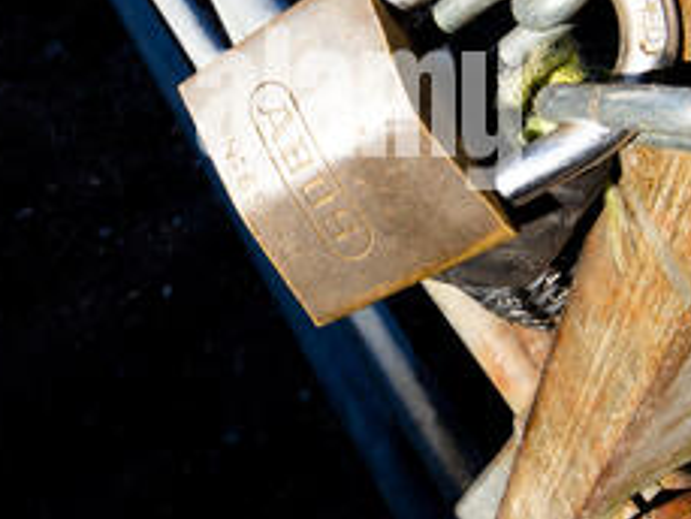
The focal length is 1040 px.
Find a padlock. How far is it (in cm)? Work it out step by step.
Location: (342, 152)
Opposite edges: (270, 22), (414, 282)
Size in the image = √((414 − 270)² + (282 − 22)²) = 297 px
Physical size ≈ 4.8 cm
Depth = focal length × physical size ÷ size in the image = 1040 × 4.8 ÷ 297 = 16.8 cm
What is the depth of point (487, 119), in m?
0.17
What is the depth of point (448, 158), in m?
0.16
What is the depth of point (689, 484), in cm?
22.8
